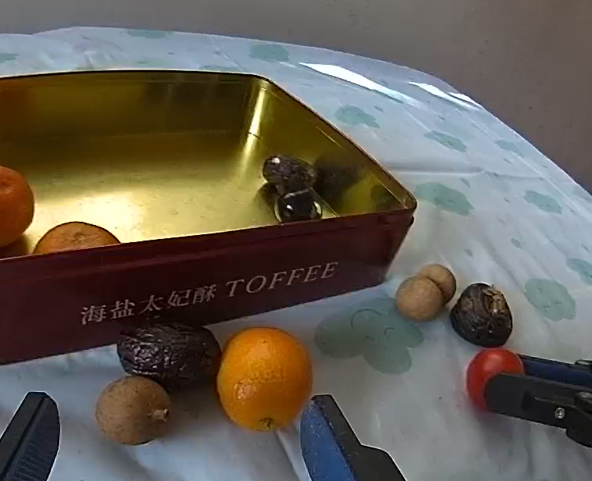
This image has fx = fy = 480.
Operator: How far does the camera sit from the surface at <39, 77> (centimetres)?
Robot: Around 25.5 centimetres.
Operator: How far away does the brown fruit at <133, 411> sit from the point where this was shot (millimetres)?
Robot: Approximately 139 millimetres.
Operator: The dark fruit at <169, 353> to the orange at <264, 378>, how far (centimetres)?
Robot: About 3.3 centimetres.
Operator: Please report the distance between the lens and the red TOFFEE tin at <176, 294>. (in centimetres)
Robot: Maybe 18.1 centimetres.
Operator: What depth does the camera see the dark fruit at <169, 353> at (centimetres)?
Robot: 15.4 centimetres from the camera.
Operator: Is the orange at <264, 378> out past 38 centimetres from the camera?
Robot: no
